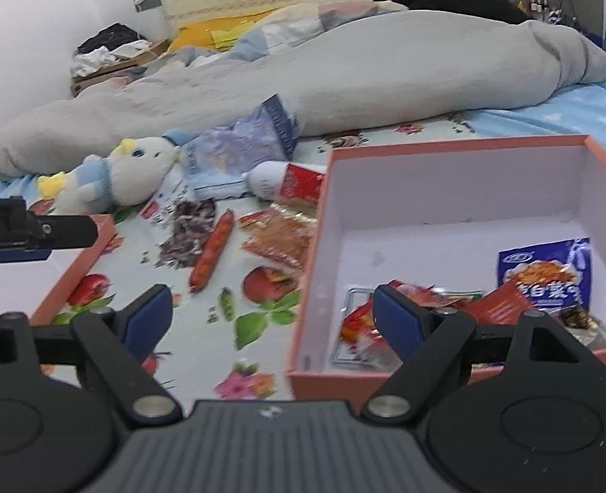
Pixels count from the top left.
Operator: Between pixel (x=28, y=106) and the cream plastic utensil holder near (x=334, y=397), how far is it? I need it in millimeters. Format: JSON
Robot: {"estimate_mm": null}
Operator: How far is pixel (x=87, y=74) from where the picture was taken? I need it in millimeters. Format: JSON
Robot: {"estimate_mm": 1681}
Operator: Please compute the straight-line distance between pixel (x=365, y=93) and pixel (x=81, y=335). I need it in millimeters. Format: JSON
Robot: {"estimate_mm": 720}
